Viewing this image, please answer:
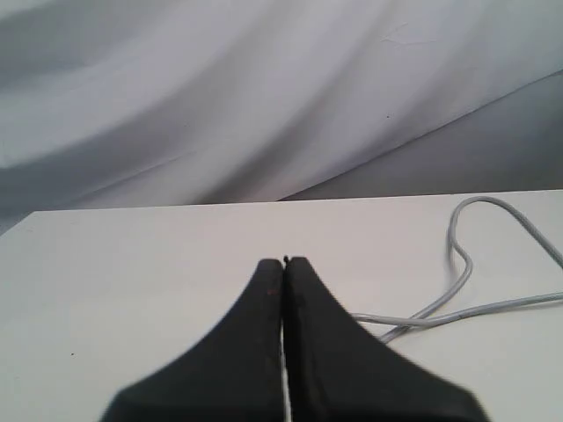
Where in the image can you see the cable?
(469,264)

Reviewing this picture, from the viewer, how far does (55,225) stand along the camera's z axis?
2.346ft

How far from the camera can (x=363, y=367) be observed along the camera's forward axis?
2.55 inches

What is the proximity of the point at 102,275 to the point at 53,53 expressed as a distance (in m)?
0.502

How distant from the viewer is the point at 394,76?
88.5 cm

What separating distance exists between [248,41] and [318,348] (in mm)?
841

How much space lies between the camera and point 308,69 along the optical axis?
87.2 cm

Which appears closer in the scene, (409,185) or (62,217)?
(62,217)

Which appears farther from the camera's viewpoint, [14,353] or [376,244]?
[376,244]

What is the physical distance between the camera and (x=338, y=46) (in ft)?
2.823

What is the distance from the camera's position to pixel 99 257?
601 millimetres

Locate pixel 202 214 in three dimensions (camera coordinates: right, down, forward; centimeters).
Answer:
(-12.5, 3.8, 70.4)

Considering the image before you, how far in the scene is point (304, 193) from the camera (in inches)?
38.66

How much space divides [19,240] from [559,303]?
2.366 feet

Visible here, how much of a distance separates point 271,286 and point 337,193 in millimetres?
897

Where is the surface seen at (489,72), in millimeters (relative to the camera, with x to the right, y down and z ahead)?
(427, -242, 889)

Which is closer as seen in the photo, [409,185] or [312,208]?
[312,208]

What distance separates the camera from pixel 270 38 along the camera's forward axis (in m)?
0.849
